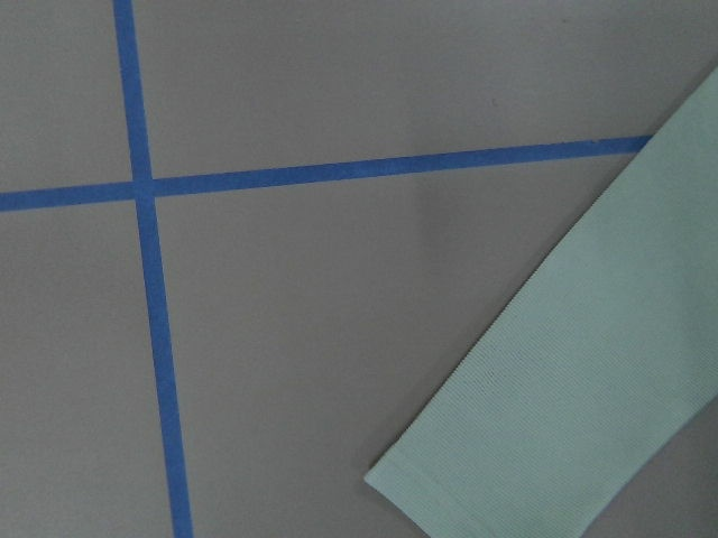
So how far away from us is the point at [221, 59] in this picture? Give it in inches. Roughly 11.4 in.
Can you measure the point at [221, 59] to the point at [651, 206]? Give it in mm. Roughly 268 mm.
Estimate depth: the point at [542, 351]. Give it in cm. Roughly 30.7 cm.
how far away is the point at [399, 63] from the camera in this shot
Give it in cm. Roughly 30.2 cm.
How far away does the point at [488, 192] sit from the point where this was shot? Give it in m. Roughly 0.307 m.
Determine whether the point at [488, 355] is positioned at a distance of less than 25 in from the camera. Yes.
